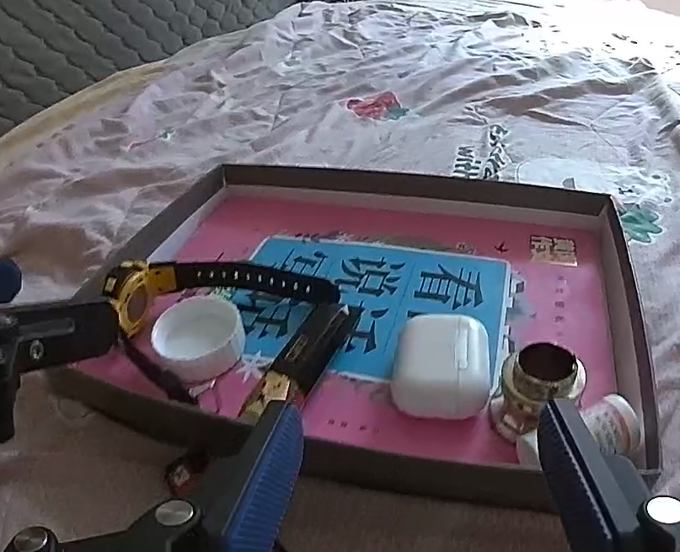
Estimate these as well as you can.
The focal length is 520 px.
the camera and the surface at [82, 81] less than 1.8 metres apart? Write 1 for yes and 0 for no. 1
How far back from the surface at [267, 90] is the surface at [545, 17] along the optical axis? Estimated 0.344 metres.
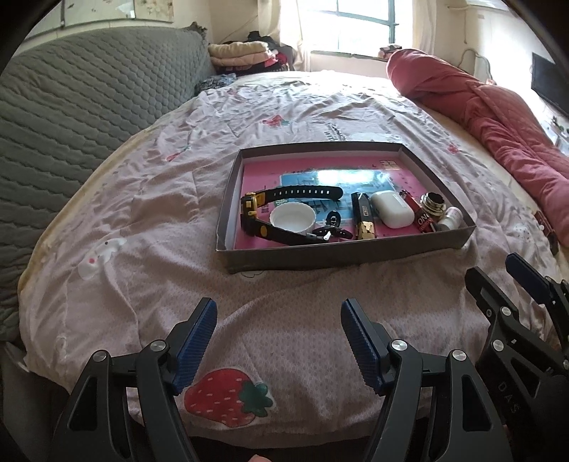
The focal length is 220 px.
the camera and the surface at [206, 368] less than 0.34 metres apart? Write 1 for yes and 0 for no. 1
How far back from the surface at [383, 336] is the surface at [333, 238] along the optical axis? Estimated 0.151 metres.
